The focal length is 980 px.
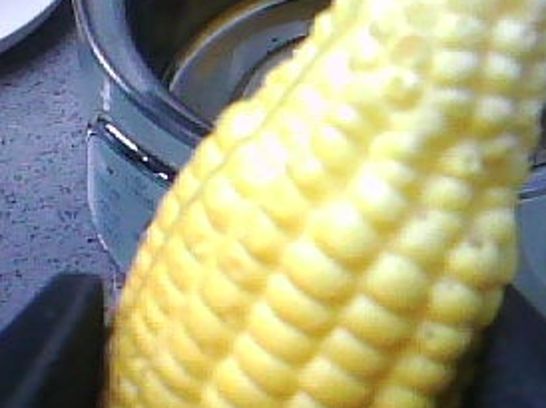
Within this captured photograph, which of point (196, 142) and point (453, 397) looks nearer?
point (453, 397)

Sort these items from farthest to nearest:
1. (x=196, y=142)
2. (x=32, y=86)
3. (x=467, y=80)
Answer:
(x=32, y=86), (x=196, y=142), (x=467, y=80)

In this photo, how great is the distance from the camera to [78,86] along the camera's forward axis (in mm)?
512

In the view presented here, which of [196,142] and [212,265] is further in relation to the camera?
[196,142]

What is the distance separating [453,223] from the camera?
95mm

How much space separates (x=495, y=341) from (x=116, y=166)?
0.25 metres

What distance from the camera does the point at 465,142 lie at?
0.304ft

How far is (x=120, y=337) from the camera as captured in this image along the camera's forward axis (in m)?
0.10

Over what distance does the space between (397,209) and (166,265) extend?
2.6 cm

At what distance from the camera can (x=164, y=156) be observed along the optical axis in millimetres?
318

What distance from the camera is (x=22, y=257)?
17.46 inches

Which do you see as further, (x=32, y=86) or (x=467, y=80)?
(x=32, y=86)

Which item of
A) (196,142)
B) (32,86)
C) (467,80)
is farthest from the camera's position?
(32,86)

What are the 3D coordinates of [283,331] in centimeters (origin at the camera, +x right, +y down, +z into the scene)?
(0.1, 1.2, 9.5)

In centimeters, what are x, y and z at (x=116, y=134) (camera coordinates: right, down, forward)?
(-5.2, -2.3, 33.1)

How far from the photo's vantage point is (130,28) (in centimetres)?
34.9

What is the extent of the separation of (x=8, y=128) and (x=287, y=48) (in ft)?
0.47

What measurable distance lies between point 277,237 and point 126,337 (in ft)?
0.07

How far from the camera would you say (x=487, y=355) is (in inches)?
3.91

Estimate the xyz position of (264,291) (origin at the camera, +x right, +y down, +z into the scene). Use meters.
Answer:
(-0.001, 0.008, 0.095)

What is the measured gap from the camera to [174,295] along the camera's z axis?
10.1 centimetres
